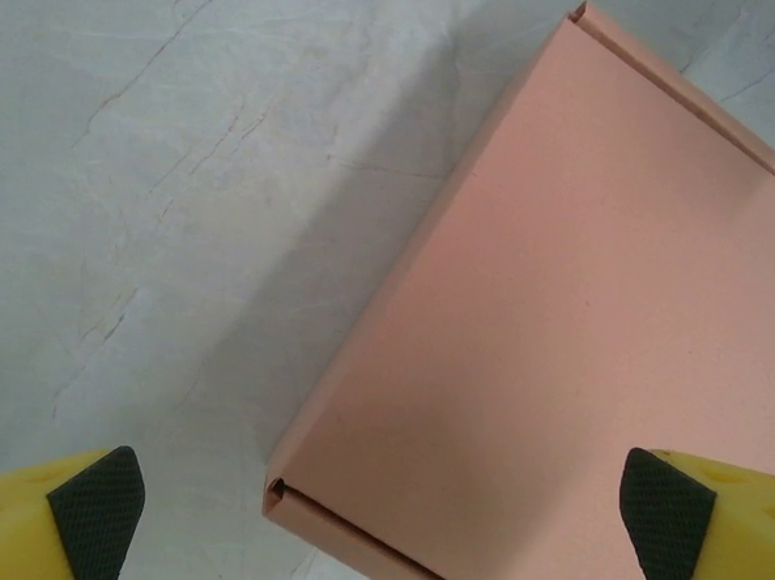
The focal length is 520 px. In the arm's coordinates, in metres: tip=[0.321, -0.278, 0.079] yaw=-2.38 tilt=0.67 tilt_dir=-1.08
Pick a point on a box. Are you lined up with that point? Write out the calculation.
Box: pixel (591, 301)
Spot straight below the gripper: (361, 461)
Offset right in the picture ≈ 0.060 m
Offset up in the picture ≈ 0.037 m
Picture right, in the arm's axes = (cos(yaw), sin(yaw)) = (cos(-2.38), sin(-2.38)) = (-0.724, -0.690)
Picture up, in the arm's axes = (-sin(yaw), cos(yaw)) = (0.690, -0.724)
Move = offset right * picture right + offset up * picture up = 0.060 * (-0.724, -0.690) + 0.037 * (0.690, -0.724) = (-0.018, -0.068) m
Goal = tip + move = (0.321, -0.278) + (-0.018, -0.068) = (0.303, -0.346) m
Distance to move = sqrt((-0.018)^2 + (-0.068)^2) = 0.070 m
Lined up (within 0.02 m)? 0.070 >= 0.02, so no
